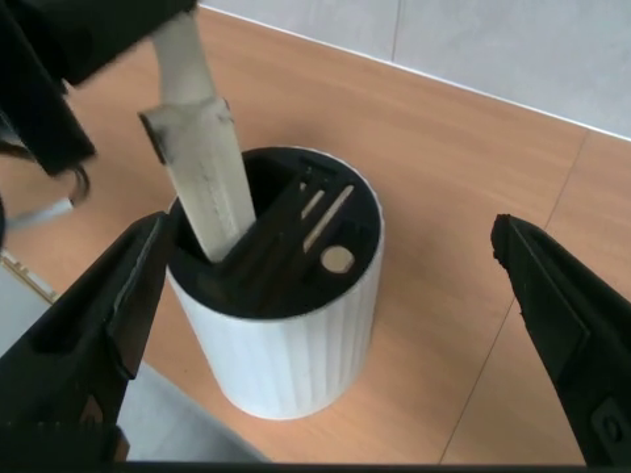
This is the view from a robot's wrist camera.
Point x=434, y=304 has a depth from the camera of 449 mm.
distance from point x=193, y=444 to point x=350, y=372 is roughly 911 mm
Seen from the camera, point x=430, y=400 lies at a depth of 391 mm.
